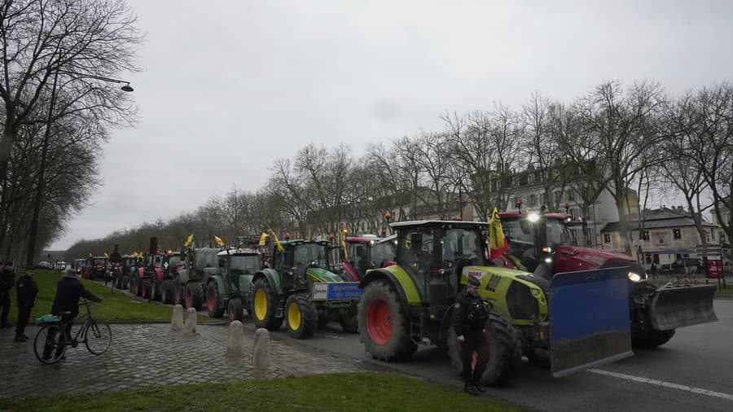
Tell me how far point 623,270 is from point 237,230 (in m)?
58.0

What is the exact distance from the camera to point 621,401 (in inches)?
238

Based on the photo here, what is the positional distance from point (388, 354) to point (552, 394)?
9.80 feet

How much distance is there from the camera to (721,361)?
7980 mm

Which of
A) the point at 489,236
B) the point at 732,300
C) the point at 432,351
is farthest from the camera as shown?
the point at 732,300

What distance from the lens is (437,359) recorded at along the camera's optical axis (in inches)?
343

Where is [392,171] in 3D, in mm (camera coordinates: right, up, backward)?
(2511, 3284, -43062)

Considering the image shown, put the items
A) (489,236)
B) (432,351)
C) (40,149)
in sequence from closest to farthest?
1. (489,236)
2. (432,351)
3. (40,149)

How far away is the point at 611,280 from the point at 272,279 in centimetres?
869

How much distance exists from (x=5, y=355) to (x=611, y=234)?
61586 mm

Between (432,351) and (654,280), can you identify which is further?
(654,280)

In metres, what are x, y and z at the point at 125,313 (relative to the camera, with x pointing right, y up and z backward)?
(-7.64, -3.39, -14.37)

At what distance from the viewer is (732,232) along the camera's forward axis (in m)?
24.8

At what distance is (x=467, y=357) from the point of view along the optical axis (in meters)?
6.26

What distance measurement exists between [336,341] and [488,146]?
25.2m

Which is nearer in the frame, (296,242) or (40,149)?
(296,242)

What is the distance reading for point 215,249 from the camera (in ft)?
63.4

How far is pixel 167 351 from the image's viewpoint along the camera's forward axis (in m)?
8.89

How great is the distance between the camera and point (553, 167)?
30.2m

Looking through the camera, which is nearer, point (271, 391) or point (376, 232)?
point (271, 391)

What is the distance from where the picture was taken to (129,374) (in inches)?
272

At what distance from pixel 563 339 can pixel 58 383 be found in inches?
275

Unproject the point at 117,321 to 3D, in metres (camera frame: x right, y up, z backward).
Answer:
(-7.03, -3.25, -12.82)
